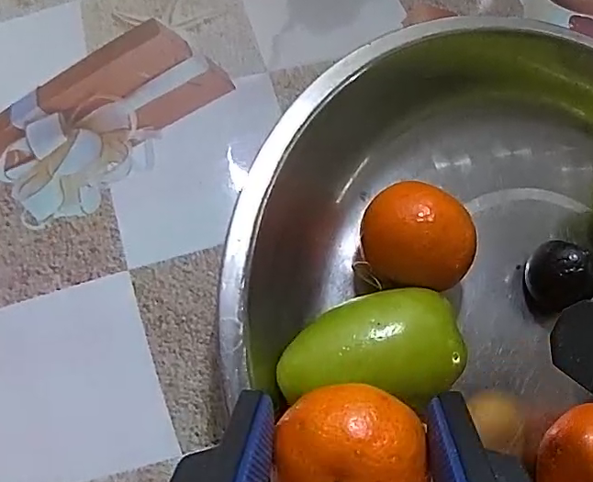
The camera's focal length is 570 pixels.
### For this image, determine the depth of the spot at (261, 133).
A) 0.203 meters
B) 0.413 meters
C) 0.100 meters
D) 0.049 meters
A

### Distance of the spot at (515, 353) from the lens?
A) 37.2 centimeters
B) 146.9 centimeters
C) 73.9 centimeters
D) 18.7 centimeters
D

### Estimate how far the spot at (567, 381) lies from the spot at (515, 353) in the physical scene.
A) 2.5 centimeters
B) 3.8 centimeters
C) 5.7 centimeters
A

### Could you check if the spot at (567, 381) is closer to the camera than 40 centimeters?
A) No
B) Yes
B

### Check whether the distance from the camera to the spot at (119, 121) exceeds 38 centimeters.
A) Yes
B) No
B

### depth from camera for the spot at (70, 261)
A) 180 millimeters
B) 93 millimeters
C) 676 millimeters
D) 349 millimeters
A

